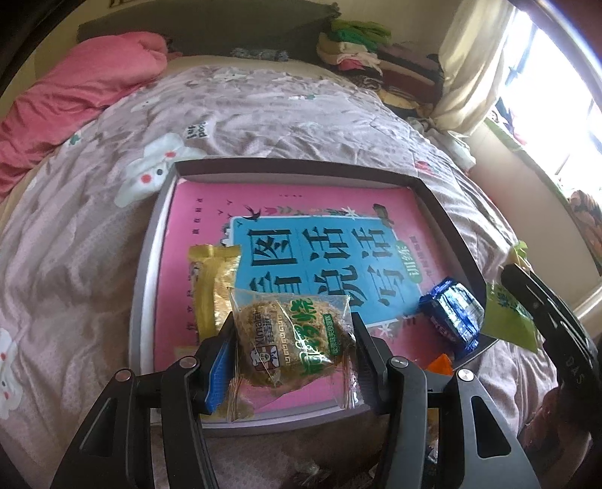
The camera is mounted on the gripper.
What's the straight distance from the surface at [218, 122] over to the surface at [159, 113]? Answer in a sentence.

A straight line from the surface at [218, 122] to the surface at [159, 113] would be 13.2 cm long.

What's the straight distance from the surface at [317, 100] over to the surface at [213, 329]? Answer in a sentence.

A straight line from the surface at [317, 100] to the surface at [213, 329] would be 62.0 cm long.

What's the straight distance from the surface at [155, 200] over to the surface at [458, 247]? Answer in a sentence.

A straight line from the surface at [155, 200] to the surface at [458, 247] would be 32.5 cm long.

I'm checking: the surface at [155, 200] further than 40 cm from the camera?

No.

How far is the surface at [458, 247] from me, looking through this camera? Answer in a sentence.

In camera coordinates, the surface at [458, 247] has a depth of 21.6 cm.

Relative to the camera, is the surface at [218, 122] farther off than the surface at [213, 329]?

Yes.

